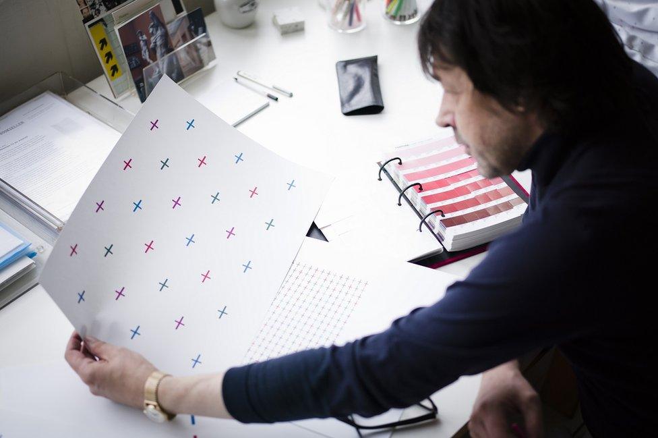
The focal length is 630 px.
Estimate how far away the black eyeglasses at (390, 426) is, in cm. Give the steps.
Opposite edges: (347, 425), (436, 405)
Physical span parallel to the image plane: about 12.5 cm
Apparent span = sqrt((436 - 347)^2 + (425 - 405)^2) = 91 px
Depth = focal length * physical span / apparent span = 630 * 12.5 / 91 = 86.5 cm
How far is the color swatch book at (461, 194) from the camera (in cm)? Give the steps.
Opposite edges: (418, 142), (497, 238)
Physical span parallel to the image plane: about 23.0 cm
Apparent span = sqrt((497 - 418)^2 + (238 - 142)^2) = 124 px
Depth = focal length * physical span / apparent span = 630 * 23.0 / 124 = 116.9 cm
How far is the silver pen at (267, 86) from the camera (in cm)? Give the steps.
Opposite edges: (236, 73), (292, 96)
Physical span parallel to the image plane: about 14.2 cm
Apparent span = sqrt((292 - 236)^2 + (96 - 73)^2) = 61 px
Depth = focal length * physical span / apparent span = 630 * 14.2 / 61 = 146.7 cm
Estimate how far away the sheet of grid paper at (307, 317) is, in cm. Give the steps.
Opposite edges: (301, 260), (247, 362)
Physical span parallel to the image plane: about 18.3 cm
Apparent span = sqrt((301 - 247)^2 + (362 - 260)^2) = 115 px
Depth = focal length * physical span / apparent span = 630 * 18.3 / 115 = 100.3 cm
